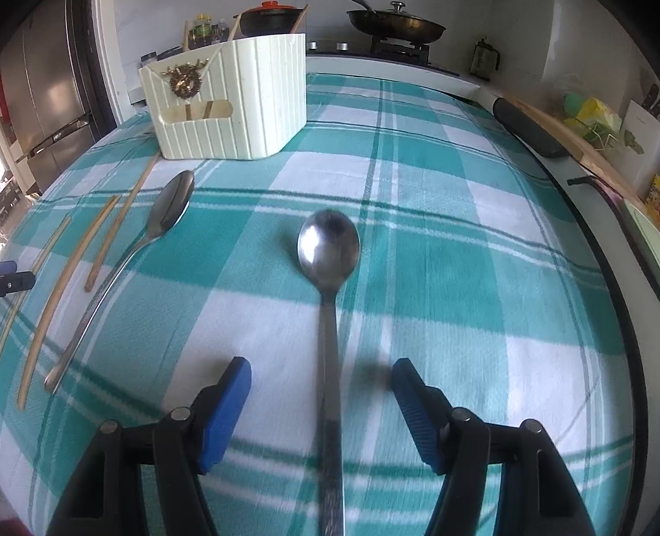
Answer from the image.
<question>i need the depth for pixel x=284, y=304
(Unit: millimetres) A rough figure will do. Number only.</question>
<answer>141</answer>
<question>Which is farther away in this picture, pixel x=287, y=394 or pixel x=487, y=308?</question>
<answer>pixel x=487, y=308</answer>
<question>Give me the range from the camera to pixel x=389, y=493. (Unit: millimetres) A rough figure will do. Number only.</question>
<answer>82</answer>
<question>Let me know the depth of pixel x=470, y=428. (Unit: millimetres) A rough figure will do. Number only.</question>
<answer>61</answer>
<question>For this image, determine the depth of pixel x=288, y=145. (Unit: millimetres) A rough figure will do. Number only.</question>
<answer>264</answer>
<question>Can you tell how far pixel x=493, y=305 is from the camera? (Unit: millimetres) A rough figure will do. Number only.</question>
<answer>144</answer>
